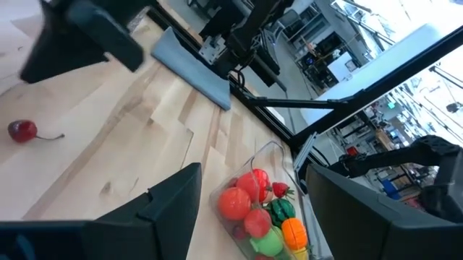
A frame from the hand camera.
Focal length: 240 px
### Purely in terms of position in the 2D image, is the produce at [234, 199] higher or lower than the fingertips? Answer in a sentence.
The produce at [234, 199] is lower in the 2D image.

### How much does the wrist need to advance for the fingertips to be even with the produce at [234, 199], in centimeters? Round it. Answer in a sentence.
Projected onto the approach axis, the distance from the fingertips to the produce at [234, 199] comes to 22cm.

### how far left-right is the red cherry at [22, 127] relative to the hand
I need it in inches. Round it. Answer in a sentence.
The TCP must translate sideways to align with the red cherry at [22, 127], by 9in left.

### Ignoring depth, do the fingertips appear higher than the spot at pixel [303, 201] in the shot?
Yes.

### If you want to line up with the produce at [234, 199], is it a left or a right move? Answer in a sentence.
The side of the gripper that the produce at [234, 199] is on is the left.

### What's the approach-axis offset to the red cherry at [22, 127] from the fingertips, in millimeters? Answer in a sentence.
The forward offset of the red cherry at [22, 127] from the gripper's fingertips along the approach axis is 126mm.

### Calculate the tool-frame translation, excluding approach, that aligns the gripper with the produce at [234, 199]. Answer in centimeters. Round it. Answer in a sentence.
In gripper coordinates, pointing the fingers straight at the produce at [234, 199] calls for a shift of 1cm left and 18cm down.

